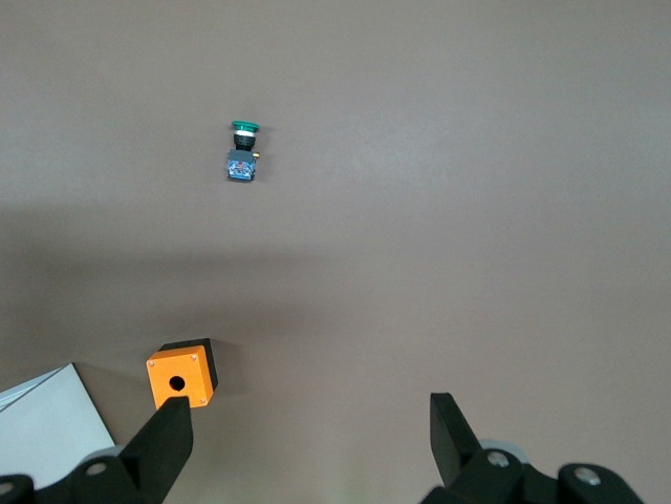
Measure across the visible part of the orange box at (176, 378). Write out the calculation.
Actual size ~ 9.0 cm
Opposite edges: (149, 382), (215, 373)
Apparent size = sqrt((215 - 149)**2 + (382 - 373)**2) = 67 px
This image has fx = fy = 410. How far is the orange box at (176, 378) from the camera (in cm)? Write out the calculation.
Distance = focal length * actual size / apparent size = 410 * 9.0 / 67 = 55.1 cm
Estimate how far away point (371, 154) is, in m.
0.589
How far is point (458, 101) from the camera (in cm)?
58.3
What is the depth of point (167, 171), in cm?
58.1
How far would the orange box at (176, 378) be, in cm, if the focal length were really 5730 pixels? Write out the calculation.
Distance = focal length * actual size / apparent size = 5730 * 9.0 / 67 = 769.7 cm
